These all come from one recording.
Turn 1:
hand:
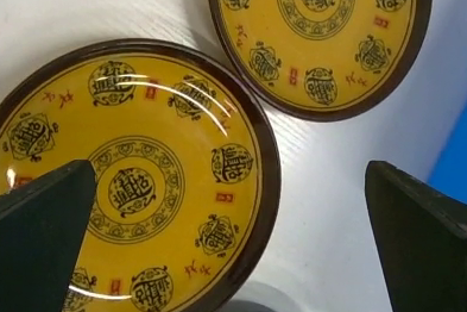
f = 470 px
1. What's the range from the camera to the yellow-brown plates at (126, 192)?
Somewhere near 0.229 metres.
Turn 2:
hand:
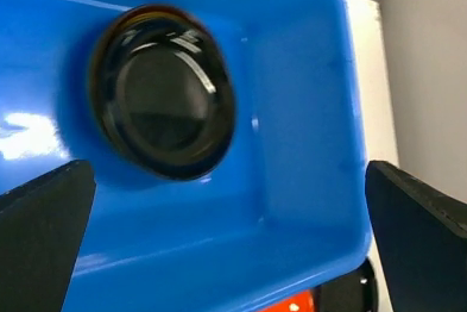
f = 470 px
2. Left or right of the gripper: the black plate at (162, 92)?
The answer is left.
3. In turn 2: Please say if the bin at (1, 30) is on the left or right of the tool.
My answer: left.
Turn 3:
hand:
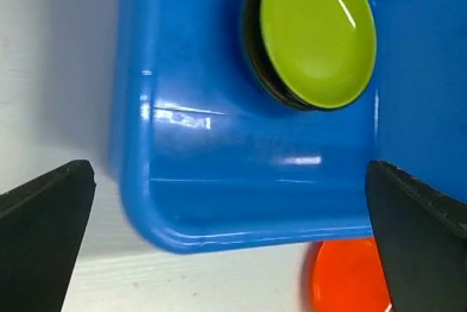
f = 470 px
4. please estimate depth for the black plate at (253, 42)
Maybe 0.418 metres.
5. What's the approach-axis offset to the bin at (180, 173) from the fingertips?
Something like 0.137 metres.
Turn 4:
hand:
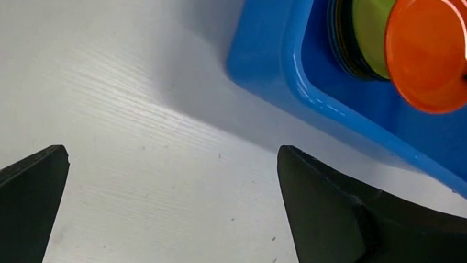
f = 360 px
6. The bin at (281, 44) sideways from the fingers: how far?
Close to 0.076 metres to the right.
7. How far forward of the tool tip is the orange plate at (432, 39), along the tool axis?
That'd be 0.232 metres.
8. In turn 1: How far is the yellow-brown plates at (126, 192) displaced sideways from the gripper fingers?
0.057 metres to the left or so.
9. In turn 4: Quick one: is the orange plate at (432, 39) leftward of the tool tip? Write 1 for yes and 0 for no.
0
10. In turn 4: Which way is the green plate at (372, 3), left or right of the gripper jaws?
It's right for the green plate at (372, 3).
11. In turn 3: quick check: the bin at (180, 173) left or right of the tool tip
Left, judging by the image.
